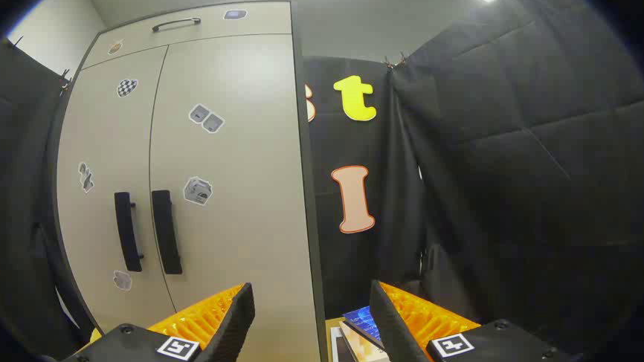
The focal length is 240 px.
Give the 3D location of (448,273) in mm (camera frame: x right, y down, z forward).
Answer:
(534, 434, 823)

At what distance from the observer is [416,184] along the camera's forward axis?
1002mm

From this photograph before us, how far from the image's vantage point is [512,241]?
565 millimetres

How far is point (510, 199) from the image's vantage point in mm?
571

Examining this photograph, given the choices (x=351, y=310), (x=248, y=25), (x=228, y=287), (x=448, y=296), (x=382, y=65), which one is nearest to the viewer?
(x=228, y=287)

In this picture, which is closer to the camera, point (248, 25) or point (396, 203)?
point (248, 25)

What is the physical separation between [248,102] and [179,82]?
14.1 cm

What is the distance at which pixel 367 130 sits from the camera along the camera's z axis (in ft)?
3.502

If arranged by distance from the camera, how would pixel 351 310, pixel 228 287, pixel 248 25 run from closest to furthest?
pixel 228 287 → pixel 248 25 → pixel 351 310

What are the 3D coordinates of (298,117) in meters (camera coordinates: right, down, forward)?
(-0.037, -0.116, 0.367)

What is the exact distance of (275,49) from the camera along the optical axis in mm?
372

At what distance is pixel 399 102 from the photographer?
1.091 metres

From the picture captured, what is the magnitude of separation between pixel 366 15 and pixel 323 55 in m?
0.526

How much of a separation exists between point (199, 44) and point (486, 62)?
85.0 cm

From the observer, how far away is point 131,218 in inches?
11.64

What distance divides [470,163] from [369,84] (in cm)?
68.2

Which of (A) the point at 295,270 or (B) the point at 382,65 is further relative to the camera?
(B) the point at 382,65

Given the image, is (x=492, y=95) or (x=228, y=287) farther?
(x=492, y=95)

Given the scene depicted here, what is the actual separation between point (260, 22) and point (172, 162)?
1.171 ft

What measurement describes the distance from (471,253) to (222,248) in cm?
84.4

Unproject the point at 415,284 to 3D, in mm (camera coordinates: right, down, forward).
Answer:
(439, 540, 951)

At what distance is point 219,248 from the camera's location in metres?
0.327

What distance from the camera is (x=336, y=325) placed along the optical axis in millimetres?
702
